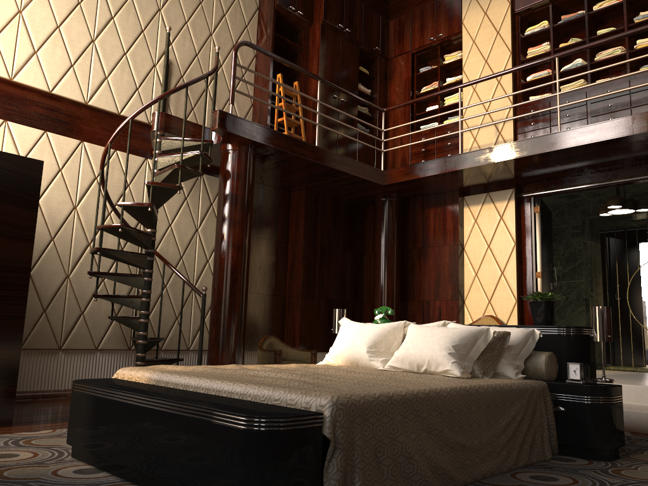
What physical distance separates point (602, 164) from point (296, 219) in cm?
317

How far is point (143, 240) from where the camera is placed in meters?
4.46

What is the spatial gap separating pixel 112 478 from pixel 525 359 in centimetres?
212

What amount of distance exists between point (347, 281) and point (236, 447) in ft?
17.0

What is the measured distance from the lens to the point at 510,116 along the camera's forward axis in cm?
601

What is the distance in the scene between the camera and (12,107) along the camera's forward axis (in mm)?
4544

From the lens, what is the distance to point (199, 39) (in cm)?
581

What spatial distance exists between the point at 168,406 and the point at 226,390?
25 cm

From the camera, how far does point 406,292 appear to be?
21.3 feet

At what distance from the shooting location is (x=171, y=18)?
5.59 m

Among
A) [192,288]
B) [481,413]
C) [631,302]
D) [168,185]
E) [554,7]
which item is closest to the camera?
[481,413]

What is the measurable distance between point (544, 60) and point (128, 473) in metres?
4.74

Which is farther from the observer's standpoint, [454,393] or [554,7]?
[554,7]

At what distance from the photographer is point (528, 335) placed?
3.04 m

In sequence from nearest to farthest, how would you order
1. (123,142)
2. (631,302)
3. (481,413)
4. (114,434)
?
(114,434)
(481,413)
(123,142)
(631,302)

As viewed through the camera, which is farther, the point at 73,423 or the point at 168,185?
the point at 168,185

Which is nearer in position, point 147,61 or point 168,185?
point 168,185

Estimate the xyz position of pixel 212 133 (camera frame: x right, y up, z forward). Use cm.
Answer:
(-99, 98, 501)

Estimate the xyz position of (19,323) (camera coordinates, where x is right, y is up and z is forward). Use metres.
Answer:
(-1.75, -0.46, 3.23)

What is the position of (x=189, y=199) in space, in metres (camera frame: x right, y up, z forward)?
(-1.33, 0.43, 5.56)

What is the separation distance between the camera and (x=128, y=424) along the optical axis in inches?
81.7

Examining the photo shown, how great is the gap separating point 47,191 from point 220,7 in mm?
2815

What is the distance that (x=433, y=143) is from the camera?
22.1 feet
